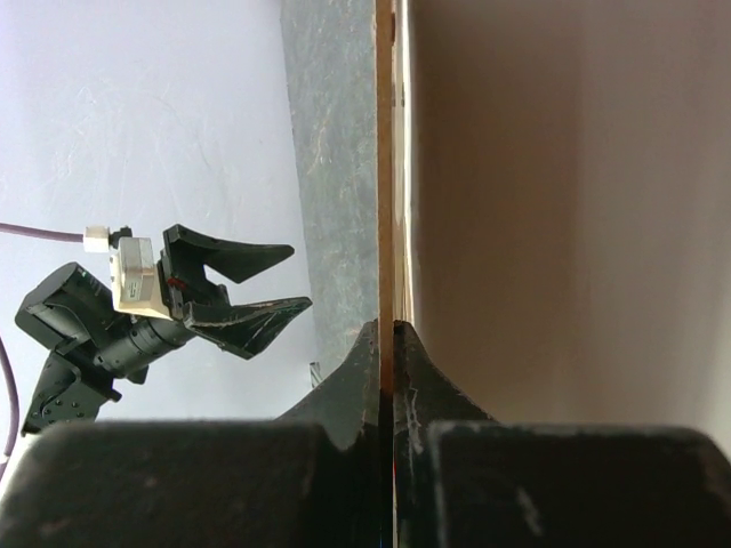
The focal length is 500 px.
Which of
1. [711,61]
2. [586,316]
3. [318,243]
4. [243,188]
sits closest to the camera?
[711,61]

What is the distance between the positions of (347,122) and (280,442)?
0.540 m

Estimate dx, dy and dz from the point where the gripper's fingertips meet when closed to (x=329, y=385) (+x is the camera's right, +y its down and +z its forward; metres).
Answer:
(-0.014, 0.004, -0.055)

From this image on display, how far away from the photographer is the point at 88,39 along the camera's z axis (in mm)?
802

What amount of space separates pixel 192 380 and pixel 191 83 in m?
0.531

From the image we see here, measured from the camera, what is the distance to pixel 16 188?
80.6cm

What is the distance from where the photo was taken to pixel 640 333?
0.193 metres

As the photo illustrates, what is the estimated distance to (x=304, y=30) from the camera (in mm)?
670

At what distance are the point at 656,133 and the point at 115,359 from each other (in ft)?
1.591

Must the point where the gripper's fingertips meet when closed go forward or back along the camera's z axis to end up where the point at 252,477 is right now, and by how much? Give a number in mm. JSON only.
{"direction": "back", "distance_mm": 117}

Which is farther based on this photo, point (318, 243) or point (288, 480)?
point (318, 243)

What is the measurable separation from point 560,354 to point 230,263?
374 millimetres

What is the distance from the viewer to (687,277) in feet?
0.567

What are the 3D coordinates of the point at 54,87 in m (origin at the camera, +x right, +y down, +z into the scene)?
(-0.487, -0.293, 0.799)

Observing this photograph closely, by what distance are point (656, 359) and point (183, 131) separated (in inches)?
33.42

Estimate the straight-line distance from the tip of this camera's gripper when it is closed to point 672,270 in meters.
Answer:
0.113

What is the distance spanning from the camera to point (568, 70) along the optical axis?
0.204 metres

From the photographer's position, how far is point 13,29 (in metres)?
0.772

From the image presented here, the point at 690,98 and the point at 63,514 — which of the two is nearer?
the point at 63,514

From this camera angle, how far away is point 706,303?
0.167 metres

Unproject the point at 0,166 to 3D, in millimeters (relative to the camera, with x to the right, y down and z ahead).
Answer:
(-564, -167, 794)

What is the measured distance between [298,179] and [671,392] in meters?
0.733

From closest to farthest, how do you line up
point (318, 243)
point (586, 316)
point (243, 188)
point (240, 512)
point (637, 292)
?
point (240, 512)
point (637, 292)
point (586, 316)
point (318, 243)
point (243, 188)

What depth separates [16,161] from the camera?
2.624ft

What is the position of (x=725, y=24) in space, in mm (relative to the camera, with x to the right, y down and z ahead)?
(115, -80, 150)

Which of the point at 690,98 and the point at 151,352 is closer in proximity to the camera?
the point at 690,98

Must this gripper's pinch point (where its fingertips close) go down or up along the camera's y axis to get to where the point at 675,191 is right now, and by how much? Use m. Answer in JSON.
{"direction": "up", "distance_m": 0.047}
